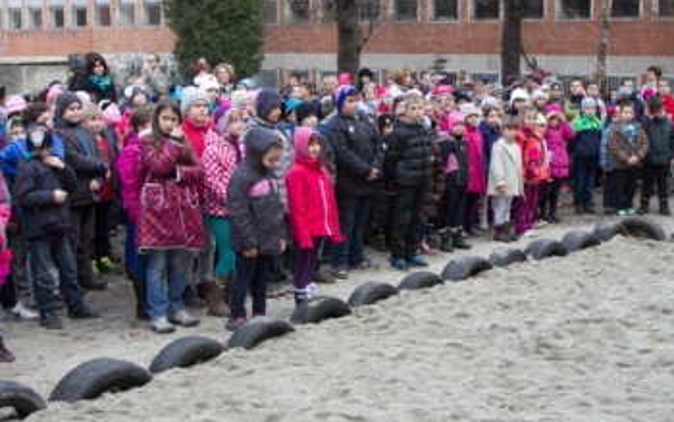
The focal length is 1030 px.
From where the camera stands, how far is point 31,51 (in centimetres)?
5067

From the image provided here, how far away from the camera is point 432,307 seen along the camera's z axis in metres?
8.21

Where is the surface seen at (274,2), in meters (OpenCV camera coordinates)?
(-2.53, -8.43, 41.73)

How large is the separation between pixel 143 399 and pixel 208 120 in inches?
157

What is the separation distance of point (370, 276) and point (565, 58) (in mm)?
26111

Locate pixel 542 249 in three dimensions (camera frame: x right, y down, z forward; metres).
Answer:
(2.08, 0.39, 10.43)

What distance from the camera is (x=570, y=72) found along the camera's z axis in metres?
35.1

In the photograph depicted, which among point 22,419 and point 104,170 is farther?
point 104,170

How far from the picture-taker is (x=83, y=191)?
381 inches

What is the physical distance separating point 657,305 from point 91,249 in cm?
550

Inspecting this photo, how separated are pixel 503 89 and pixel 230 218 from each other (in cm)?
1010

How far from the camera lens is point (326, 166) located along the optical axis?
10615mm

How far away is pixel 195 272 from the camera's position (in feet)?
32.9

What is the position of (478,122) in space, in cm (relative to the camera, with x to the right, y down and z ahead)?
(177, -111, 1282)

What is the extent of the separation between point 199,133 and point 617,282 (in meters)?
4.03

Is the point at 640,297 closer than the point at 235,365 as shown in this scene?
No

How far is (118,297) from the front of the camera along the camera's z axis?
10005mm

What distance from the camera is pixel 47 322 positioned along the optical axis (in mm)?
8778

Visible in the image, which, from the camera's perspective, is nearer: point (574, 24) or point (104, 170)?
point (104, 170)

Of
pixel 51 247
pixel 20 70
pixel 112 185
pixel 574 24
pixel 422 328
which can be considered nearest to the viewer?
pixel 422 328

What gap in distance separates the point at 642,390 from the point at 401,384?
1400 mm

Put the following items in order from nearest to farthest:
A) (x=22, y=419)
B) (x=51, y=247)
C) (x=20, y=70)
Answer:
1. (x=22, y=419)
2. (x=51, y=247)
3. (x=20, y=70)

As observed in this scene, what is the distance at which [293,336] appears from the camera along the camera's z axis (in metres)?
7.47
